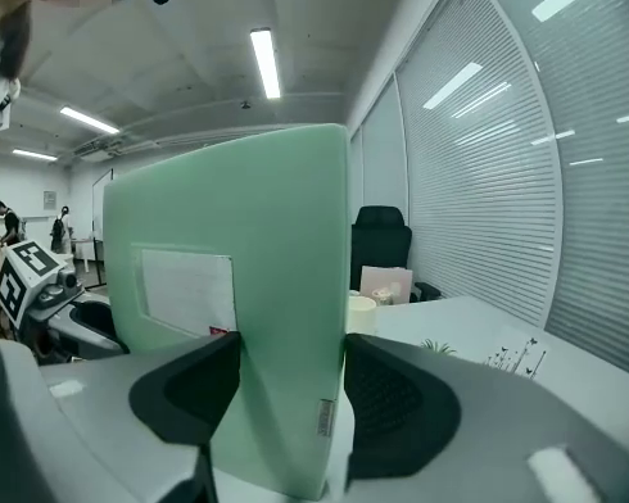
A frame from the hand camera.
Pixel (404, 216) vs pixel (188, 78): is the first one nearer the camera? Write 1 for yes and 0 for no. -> 1
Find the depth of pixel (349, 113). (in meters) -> 2.72 m.
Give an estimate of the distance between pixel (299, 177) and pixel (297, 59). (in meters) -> 3.61 m.
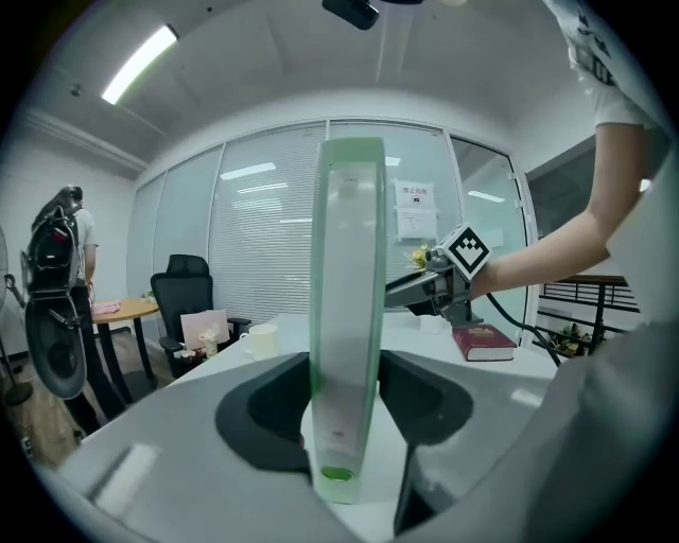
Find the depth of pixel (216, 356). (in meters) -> 0.39 m.
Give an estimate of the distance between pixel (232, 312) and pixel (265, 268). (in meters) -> 0.49 m.
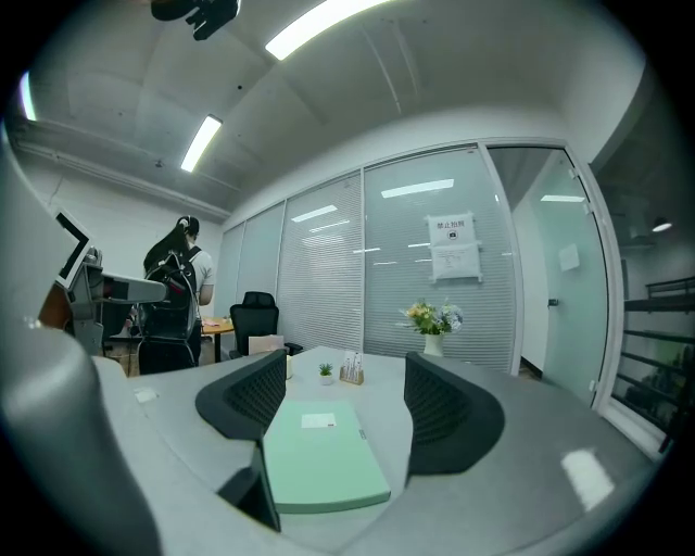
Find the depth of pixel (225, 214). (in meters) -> 2.92 m.
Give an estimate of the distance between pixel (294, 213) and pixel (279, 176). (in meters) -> 0.91 m.
